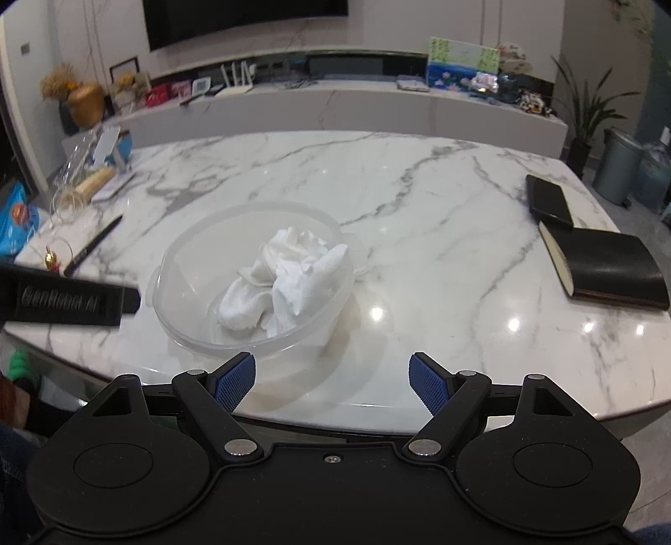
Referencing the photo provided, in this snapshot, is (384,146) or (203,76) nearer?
(384,146)

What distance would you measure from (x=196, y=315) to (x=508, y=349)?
286mm

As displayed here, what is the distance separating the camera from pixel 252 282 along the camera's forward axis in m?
0.268

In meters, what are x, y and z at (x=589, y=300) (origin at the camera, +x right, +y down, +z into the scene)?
(0.301, 0.021, 0.277)

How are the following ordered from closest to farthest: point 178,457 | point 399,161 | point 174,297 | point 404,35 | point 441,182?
point 178,457
point 174,297
point 441,182
point 399,161
point 404,35

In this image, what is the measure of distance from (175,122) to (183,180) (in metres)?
1.357

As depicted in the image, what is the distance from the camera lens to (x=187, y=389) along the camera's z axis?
0.254 ft

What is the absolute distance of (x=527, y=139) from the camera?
4.090 ft

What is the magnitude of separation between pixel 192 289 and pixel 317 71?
1.690 meters

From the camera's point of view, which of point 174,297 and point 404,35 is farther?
point 404,35

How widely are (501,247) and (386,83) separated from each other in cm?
143.6

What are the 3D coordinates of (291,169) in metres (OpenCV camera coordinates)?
(-0.068, -0.182, 0.486)

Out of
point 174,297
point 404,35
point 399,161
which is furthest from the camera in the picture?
point 404,35

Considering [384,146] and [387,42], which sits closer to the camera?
[384,146]

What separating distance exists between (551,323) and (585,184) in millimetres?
1672

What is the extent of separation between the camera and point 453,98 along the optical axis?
121.3 cm

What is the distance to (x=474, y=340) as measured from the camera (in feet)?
0.849

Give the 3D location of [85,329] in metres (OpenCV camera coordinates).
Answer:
(-0.284, 0.054, 0.276)

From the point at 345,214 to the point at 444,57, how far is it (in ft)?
4.753

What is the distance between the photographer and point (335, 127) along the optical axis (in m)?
1.420

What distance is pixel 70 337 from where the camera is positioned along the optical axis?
0.876ft

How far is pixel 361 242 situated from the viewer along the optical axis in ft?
1.163

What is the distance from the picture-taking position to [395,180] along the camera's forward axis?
17.71 inches
